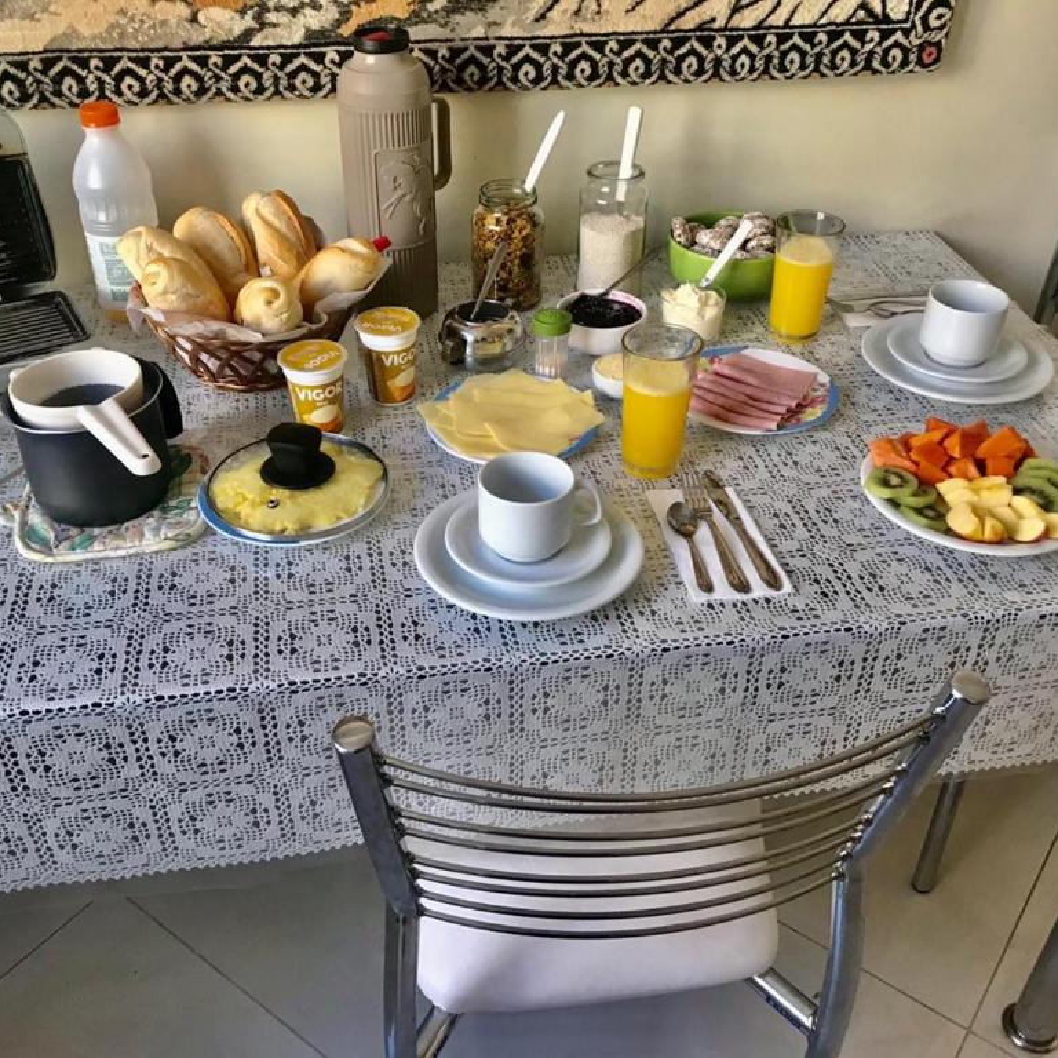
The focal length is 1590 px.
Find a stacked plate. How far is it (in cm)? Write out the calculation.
Pixel: (524, 582)
Edges: (415, 559), (637, 573)
Span in the image = √((637 - 415)² + (573 - 559)²) = 222 px
Physical span ≈ 19.4 cm
Depth = focal length · physical span / span in the image = 1590 · 19.4 / 222 = 138.9 cm
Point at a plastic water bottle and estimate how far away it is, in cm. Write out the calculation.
Pixel: (110, 200)
Edges: (105, 102), (116, 316)
Span in the image = √((116 - 105)² + (316 - 102)²) = 214 px
Physical span ≈ 23.5 cm
Depth = focal length · physical span / span in the image = 1590 · 23.5 / 214 = 174.6 cm
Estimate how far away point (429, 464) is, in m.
1.547
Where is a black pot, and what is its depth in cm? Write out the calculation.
Pixel: (92, 464)
Edges: (32, 493), (182, 423)
Span in the image = √((182 - 32)² + (493 - 423)²) = 166 px
Physical span ≈ 14.8 cm
Depth = focal length · physical span / span in the image = 1590 · 14.8 / 166 = 141.8 cm
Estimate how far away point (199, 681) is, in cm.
130.0
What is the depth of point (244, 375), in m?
1.629
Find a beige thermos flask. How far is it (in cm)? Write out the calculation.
Pixel: (393, 160)
Edges: (376, 24), (413, 309)
Span in the image = √((413 - 376)² + (309 - 24)²) = 287 px
Physical span ≈ 30.8 cm
Depth = focal length · physical span / span in the image = 1590 · 30.8 / 287 = 170.6 cm
